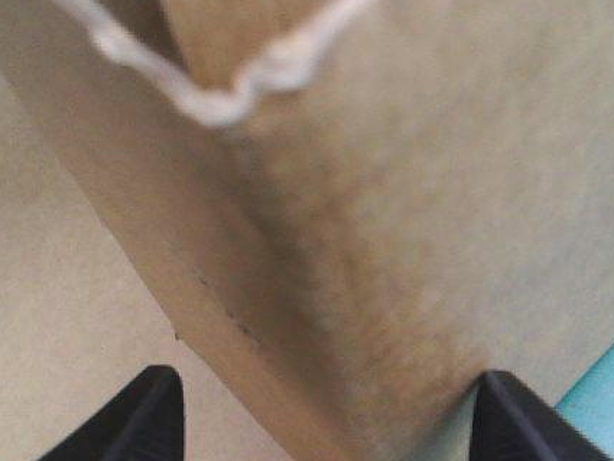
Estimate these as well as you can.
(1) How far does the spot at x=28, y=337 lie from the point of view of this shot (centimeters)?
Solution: around 28.2 centimeters
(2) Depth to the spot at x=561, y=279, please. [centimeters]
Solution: around 12.4 centimeters
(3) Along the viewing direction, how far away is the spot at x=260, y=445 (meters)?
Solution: around 0.237 meters
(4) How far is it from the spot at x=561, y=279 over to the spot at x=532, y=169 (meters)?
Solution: around 0.046 meters
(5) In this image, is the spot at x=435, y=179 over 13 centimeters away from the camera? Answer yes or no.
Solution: no
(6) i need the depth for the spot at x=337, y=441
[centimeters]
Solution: around 12.4 centimeters
